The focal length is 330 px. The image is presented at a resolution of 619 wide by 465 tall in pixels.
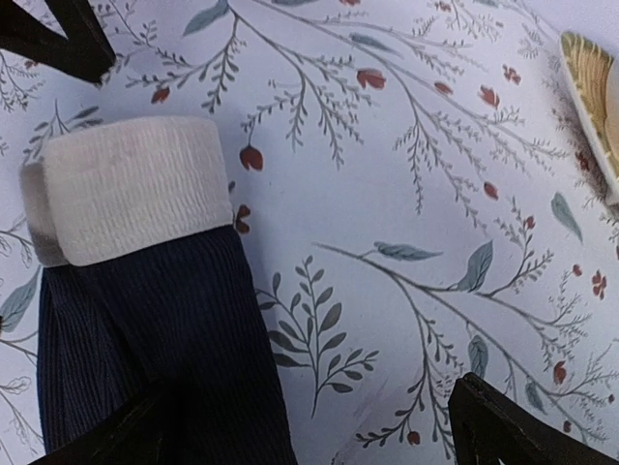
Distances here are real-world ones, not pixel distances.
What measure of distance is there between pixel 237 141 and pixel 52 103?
0.353 feet

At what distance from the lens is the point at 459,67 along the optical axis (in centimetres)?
16.6

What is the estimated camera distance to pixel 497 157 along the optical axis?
0.148 m

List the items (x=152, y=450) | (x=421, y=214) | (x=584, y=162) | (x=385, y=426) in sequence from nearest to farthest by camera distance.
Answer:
(x=152, y=450) → (x=385, y=426) → (x=421, y=214) → (x=584, y=162)

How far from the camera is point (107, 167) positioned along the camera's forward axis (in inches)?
2.95

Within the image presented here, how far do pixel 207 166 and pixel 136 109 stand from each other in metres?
0.071

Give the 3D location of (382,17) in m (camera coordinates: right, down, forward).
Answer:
(0.044, -0.130, 0.170)

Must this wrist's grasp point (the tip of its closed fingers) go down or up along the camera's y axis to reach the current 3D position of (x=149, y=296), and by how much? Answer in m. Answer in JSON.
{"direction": "up", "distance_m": 0.034}

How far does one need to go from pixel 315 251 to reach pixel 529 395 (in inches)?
4.64

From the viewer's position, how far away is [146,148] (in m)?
0.081

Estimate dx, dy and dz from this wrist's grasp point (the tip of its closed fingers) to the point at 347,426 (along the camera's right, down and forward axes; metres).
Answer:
(0.012, 0.018, 0.010)

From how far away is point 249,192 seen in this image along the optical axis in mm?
124

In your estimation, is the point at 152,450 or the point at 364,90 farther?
the point at 364,90

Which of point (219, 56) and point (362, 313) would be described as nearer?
point (362, 313)

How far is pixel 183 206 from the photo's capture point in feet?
0.282

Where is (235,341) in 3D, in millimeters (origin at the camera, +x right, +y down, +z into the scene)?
(-22, 32, 90)

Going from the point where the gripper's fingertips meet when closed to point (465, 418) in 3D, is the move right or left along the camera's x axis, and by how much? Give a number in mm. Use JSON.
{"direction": "right", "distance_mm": 48}

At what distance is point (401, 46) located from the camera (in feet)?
0.536

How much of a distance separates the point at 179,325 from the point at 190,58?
0.128 meters

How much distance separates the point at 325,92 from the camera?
144 mm

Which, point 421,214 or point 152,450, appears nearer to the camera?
point 152,450

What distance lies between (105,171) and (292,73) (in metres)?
0.103

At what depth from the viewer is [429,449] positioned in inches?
4.05

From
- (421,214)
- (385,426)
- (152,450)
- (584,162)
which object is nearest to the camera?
(152,450)

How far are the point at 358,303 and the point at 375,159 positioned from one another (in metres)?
0.061

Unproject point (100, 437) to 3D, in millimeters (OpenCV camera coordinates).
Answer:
(-50, 49, 56)

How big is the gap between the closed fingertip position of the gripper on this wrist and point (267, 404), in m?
0.015
